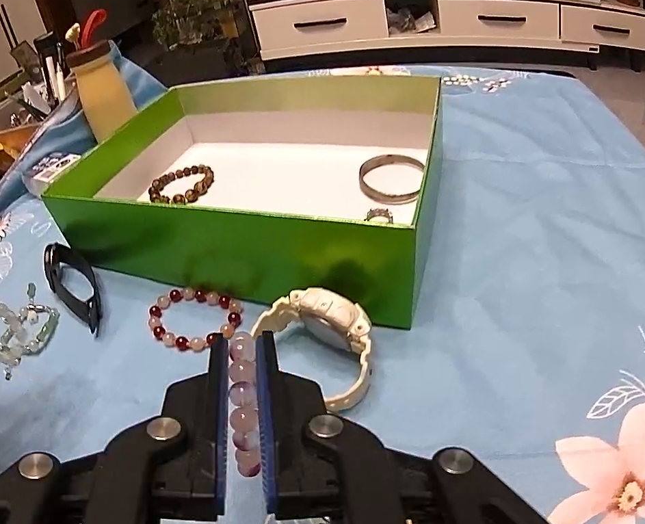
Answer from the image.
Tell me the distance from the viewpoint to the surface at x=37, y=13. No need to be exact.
Around 188 centimeters.
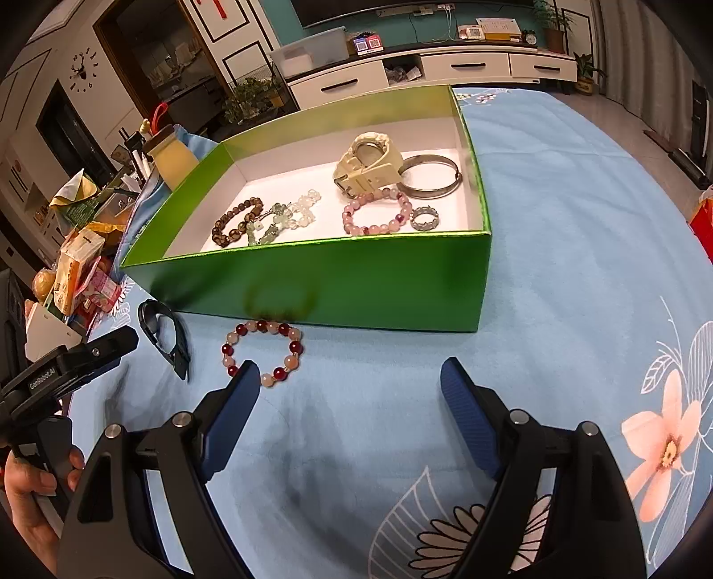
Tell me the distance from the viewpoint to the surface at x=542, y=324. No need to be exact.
Around 13 centimeters.
